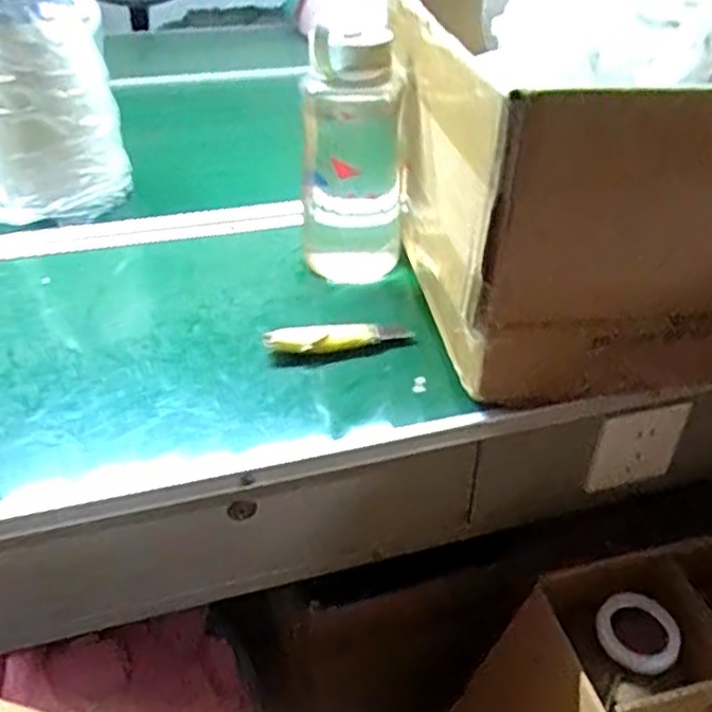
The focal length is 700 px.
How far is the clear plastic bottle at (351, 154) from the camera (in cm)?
61.8
